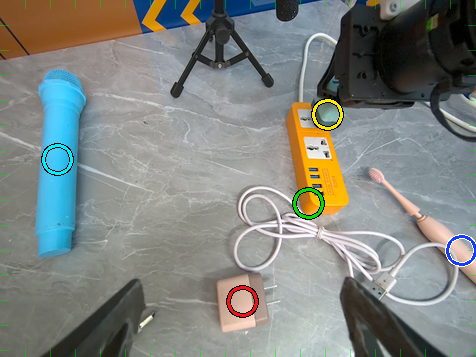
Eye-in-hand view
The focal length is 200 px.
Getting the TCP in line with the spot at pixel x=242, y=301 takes 0.1 centimeters left and 9.9 centimeters down.
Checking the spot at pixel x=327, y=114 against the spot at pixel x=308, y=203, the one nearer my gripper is the spot at pixel x=308, y=203.
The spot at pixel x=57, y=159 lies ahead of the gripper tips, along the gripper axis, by 15.1 centimeters.
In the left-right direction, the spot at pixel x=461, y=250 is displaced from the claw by 26.1 centimeters right.
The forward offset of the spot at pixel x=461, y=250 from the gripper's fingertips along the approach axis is 11.5 centimeters.
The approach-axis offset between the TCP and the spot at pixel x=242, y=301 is 5.7 centimeters.
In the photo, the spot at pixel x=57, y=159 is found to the left of the gripper.
